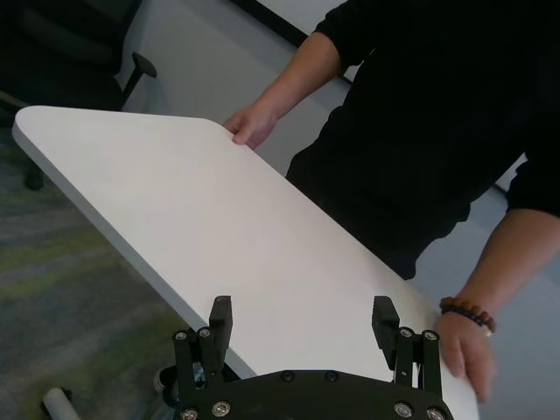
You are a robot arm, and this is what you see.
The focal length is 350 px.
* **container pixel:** Can't see any container.
